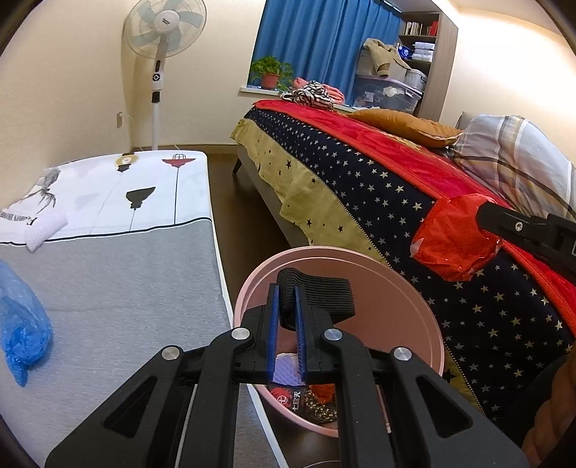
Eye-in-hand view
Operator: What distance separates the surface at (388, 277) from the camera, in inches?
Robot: 11.7 in.
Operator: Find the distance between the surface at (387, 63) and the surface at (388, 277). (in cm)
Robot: 234.3 cm.
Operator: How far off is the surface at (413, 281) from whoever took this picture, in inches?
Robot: 10.8 in.
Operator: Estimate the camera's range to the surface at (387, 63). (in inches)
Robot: 63.1 in.
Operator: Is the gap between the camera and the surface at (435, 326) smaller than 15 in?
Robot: Yes.
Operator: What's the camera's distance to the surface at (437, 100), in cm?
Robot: 178.7 cm.
